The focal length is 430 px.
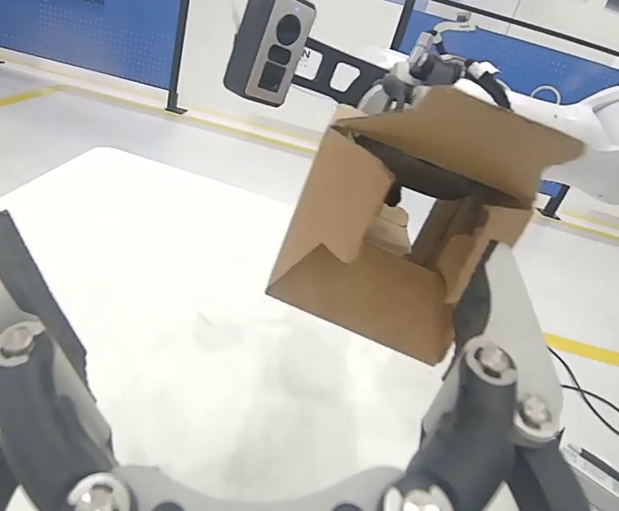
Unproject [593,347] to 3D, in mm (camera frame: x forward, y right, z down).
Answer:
(1903, 1190, 384)

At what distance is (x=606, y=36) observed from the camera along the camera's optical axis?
484.0 cm

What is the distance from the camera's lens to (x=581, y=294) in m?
2.317

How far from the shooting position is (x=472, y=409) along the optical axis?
78mm

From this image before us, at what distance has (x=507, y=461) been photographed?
0.071 metres

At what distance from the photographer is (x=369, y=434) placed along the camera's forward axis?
14.88 inches

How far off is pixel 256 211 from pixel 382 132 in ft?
1.745

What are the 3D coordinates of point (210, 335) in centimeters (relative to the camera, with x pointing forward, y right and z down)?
(40.7, -9.5, 7.7)

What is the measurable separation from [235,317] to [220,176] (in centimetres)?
195.8

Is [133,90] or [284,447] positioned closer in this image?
[284,447]

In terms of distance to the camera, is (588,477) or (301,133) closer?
(588,477)

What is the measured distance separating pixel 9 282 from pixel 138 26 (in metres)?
3.278

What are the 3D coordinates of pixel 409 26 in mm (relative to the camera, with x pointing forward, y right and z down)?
(2685, 647, -1463)

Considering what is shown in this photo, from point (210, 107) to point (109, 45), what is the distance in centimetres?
84.1

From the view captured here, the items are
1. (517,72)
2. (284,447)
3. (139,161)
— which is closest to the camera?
(284,447)

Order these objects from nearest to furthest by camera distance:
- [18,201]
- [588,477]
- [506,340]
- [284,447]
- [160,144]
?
[506,340]
[284,447]
[18,201]
[588,477]
[160,144]

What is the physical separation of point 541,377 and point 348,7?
9.835 ft

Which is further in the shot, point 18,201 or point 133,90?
point 133,90

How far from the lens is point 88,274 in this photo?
41.9cm

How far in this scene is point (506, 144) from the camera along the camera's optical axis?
0.399 feet

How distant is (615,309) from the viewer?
2.271 m

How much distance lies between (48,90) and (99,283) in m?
3.052

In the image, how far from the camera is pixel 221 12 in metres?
2.686
